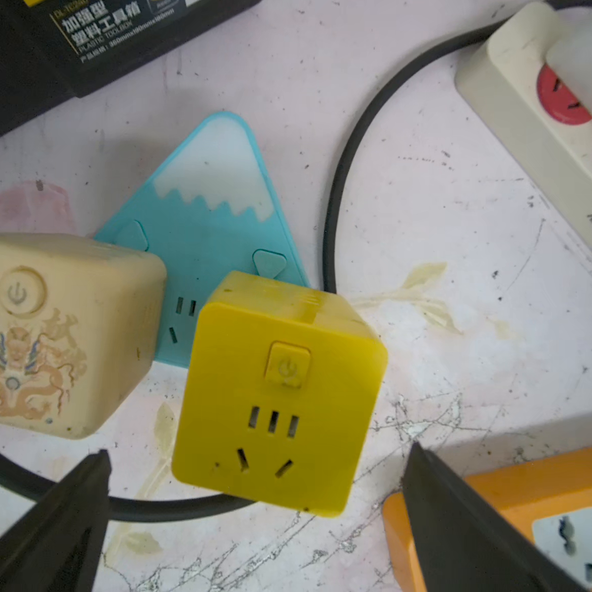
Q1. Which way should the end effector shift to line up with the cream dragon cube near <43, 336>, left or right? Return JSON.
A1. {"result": "left"}

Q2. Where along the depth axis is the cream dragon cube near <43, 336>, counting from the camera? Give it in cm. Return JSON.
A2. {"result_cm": 10.6}

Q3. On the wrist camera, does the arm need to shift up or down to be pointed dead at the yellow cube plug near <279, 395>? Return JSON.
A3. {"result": "up"}

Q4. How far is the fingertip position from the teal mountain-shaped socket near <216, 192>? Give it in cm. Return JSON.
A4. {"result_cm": 11.0}

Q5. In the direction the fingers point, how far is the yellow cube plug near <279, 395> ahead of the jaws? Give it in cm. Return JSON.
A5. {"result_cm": 1.7}

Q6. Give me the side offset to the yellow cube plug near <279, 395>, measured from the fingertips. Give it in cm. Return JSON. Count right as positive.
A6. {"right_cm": 0.6}

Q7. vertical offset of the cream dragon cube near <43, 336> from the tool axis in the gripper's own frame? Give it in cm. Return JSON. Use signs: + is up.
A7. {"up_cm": 2.5}

